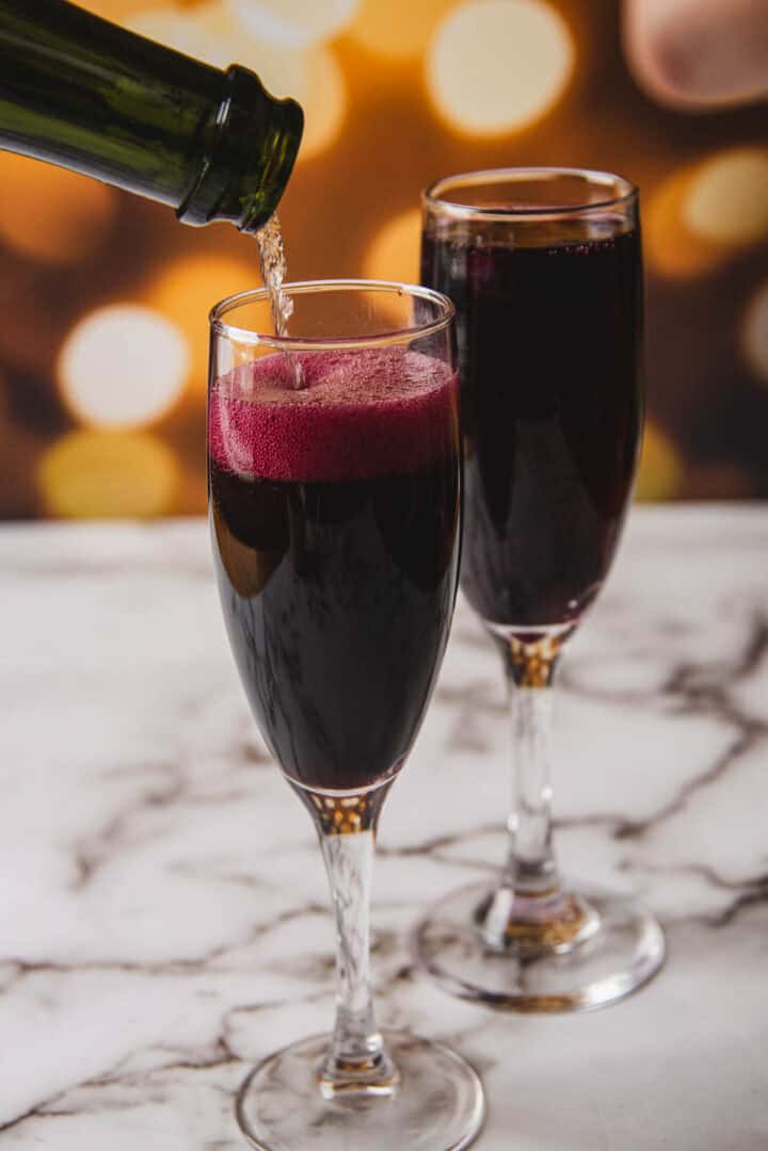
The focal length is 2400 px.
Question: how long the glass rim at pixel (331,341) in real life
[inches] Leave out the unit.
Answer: 2.0

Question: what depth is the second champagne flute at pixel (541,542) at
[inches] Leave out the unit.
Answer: 22.6

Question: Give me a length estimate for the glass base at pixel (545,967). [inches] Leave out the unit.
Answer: 2.5

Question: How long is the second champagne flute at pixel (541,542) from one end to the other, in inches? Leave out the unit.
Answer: 7.9

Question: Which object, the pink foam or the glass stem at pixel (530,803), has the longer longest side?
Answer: glass stem

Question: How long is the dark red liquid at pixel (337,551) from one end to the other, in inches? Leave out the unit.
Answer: 3.6

